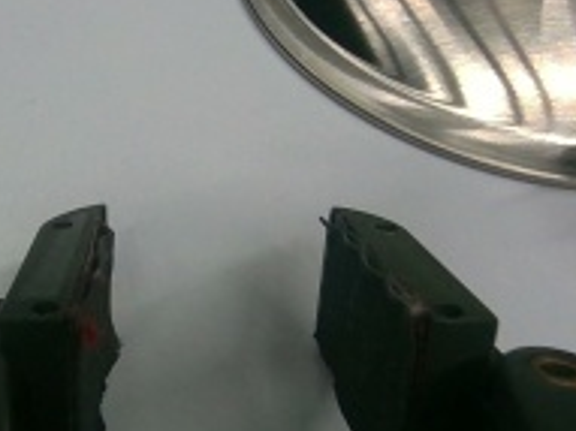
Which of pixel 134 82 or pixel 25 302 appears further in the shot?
pixel 134 82

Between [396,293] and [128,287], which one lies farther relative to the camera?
[128,287]

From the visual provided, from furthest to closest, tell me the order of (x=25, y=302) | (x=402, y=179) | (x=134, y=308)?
(x=402, y=179) > (x=134, y=308) > (x=25, y=302)

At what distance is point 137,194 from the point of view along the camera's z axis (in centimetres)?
12.6

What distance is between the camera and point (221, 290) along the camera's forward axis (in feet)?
0.385

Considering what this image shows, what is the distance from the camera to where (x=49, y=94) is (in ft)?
0.451

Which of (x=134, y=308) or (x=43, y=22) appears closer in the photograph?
(x=134, y=308)

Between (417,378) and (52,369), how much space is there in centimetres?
3.6

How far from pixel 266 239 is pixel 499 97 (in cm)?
6.2

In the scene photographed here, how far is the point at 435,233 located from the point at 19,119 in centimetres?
8.7

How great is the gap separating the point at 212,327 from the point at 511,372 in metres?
0.059

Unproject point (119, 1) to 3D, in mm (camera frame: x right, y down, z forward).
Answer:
(-41, -52, 157)

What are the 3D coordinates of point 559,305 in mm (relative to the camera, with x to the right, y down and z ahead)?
(47, 16, 126)

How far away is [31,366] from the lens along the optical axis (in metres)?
0.061

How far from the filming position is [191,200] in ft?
0.418

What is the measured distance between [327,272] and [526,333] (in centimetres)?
4.6

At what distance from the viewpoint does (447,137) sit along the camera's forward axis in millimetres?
143

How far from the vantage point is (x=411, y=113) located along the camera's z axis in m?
0.145

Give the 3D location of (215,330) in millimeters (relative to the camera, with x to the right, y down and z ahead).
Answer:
(-13, 20, 113)

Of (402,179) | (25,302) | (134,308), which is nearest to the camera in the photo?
(25,302)

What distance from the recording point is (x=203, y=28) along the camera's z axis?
15.5 centimetres

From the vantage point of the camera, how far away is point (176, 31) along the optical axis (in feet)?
0.503

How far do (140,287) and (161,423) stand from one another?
0.082 feet
